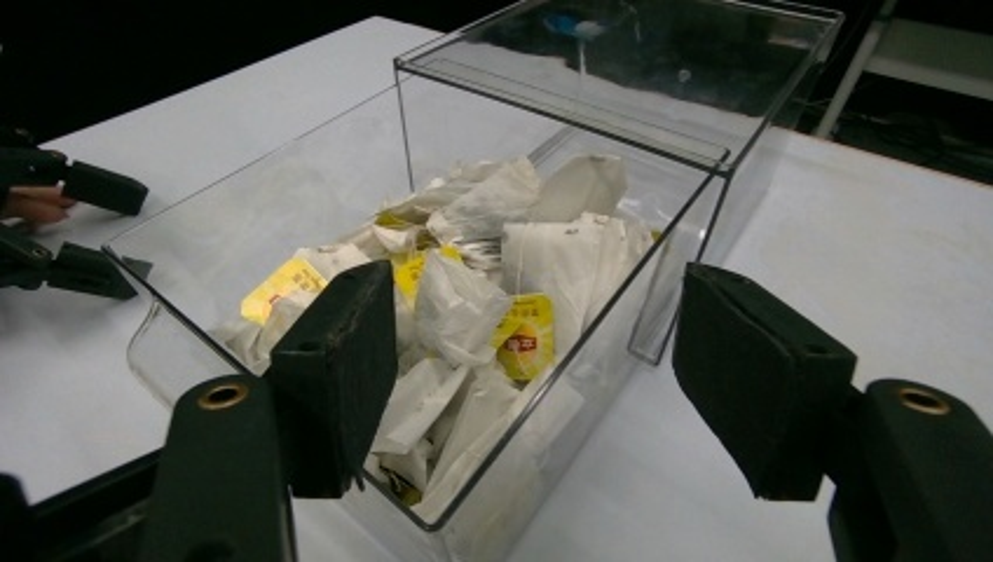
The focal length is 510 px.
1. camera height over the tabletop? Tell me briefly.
The camera is at 20.3 cm.
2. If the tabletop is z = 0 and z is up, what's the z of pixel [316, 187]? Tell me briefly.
Its height is 7.6 cm.
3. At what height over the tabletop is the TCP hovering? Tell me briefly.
I'd estimate 11.8 cm.
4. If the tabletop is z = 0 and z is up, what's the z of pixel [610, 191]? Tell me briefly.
Its height is 7.7 cm.
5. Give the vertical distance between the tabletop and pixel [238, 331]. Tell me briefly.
It's 6.0 cm up.
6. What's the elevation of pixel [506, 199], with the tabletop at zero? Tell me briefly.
Its height is 6.7 cm.
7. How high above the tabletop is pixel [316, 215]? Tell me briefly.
It's 6.3 cm up.
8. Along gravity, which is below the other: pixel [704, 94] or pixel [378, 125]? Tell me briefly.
It's pixel [704, 94].
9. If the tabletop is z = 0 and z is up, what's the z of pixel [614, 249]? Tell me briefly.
It's 7.5 cm up.
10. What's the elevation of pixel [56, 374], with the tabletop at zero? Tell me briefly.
Its height is 0.0 cm.
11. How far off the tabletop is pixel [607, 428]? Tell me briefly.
It's 0.0 cm up.
